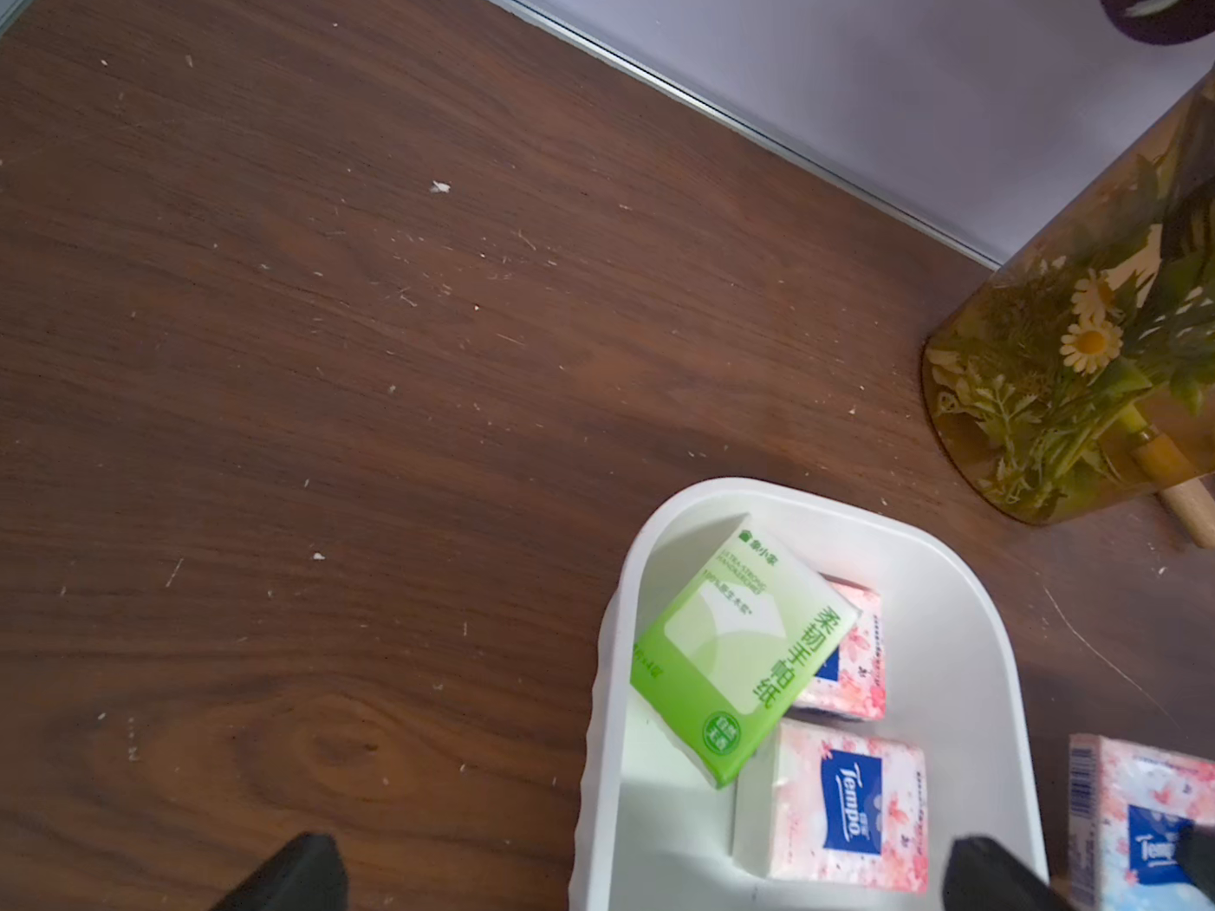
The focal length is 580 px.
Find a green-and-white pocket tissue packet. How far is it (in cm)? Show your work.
Pixel: (756, 621)
Endpoints: (670, 728), (804, 565)
Span in pixels = sqrt((804 - 670)^2 + (728 - 565)^2) = 211 px
Actual span: about 7.1 cm
Distance from the camera = focal length * actual span / span in pixels = 580 * 7.1 / 211 = 19.5 cm
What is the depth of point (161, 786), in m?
0.175
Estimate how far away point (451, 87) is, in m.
0.312
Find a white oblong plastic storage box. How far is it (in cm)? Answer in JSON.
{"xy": [652, 831], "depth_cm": 22.0}
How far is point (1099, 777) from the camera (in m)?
0.267
